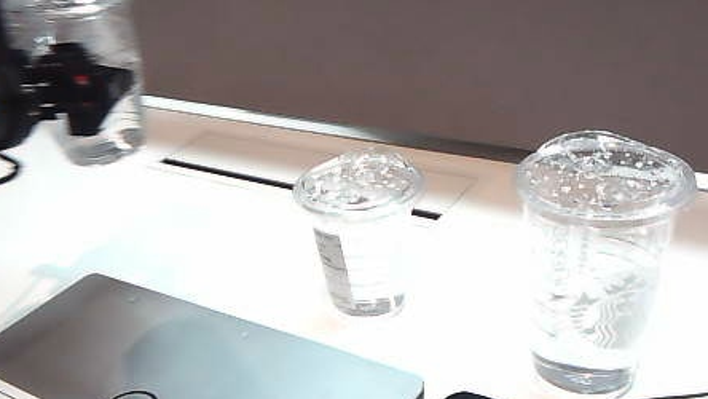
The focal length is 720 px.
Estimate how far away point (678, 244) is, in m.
0.603
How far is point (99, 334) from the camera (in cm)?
55.3
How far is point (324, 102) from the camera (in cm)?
84.9
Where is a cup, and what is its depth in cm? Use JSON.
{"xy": [601, 192], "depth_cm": 39.7}
